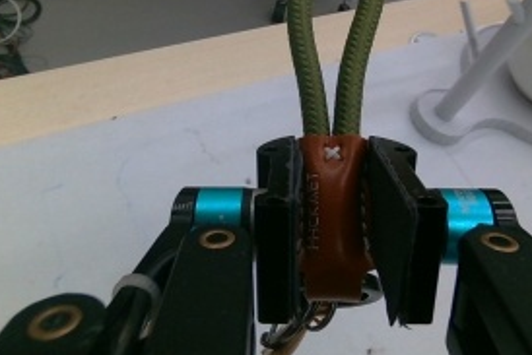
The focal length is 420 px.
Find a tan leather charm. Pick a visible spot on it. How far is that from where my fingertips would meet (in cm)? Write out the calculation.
Where the fingertips would meet: at (327, 181), depth ≈ 11.4 cm
Tan leather charm: at (334, 260), depth ≈ 9.5 cm
Forward = object depth - fingertip depth = 9.5 - 11.4 = -1.9 cm
Right of the fingertips ≈ 0.0 cm
Down from the fingertips ≈ 1.7 cm
Distance = sqrt(forward^2 + right^2 + down^2) = sqrt((-1.9)^2 + 0.0^2 + 1.7^2) = 2.5 cm
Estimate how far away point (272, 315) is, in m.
0.081
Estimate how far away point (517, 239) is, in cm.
7.0
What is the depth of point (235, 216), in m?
0.084
